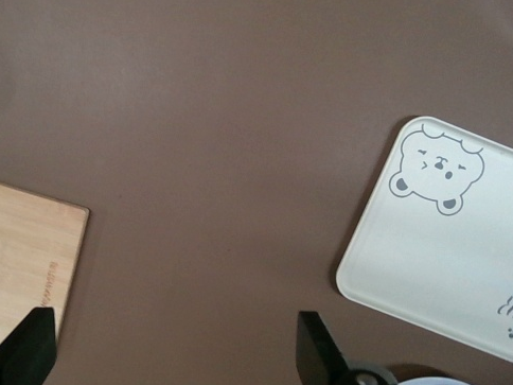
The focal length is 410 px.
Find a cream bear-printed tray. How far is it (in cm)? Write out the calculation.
Pixel: (440, 256)
Edge pixels: (434, 330), (505, 146)
Apparent span = sqrt((505 - 434)^2 + (330 - 146)^2) = 197 px
True span: about 26.9 cm
Distance from the camera = focal length * true span / apparent span = 410 * 26.9 / 197 = 56.0 cm
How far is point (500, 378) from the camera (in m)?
0.580
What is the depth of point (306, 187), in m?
0.561
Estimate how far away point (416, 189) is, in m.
0.552
